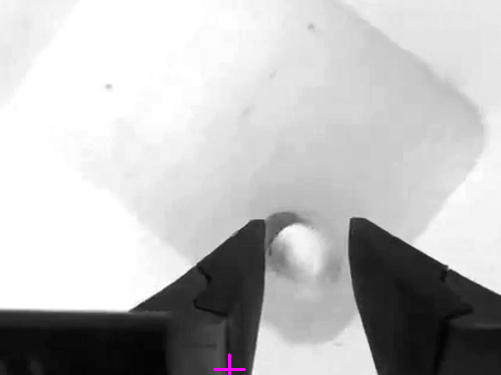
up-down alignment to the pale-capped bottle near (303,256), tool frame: 1.0 centimetres down
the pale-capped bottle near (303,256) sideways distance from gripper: 0.3 centimetres to the right
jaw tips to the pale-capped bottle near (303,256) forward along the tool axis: 0.5 centimetres
